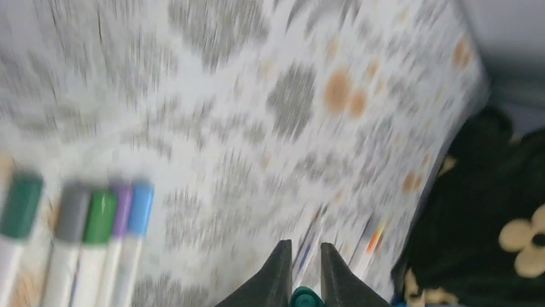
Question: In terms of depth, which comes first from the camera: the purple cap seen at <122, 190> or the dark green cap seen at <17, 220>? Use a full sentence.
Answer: Out of the purple cap seen at <122, 190> and the dark green cap seen at <17, 220>, closest to the camera is the dark green cap.

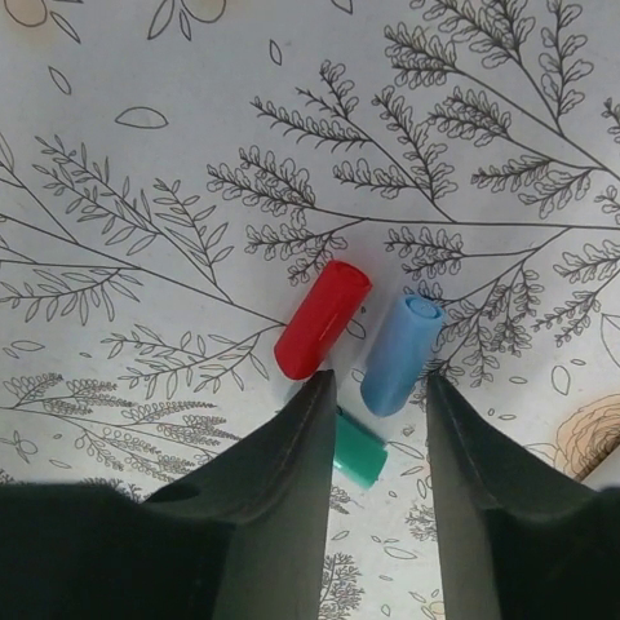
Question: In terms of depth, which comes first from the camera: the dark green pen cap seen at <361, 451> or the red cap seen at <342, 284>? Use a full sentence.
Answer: Out of the dark green pen cap seen at <361, 451> and the red cap seen at <342, 284>, closest to the camera is the red cap.

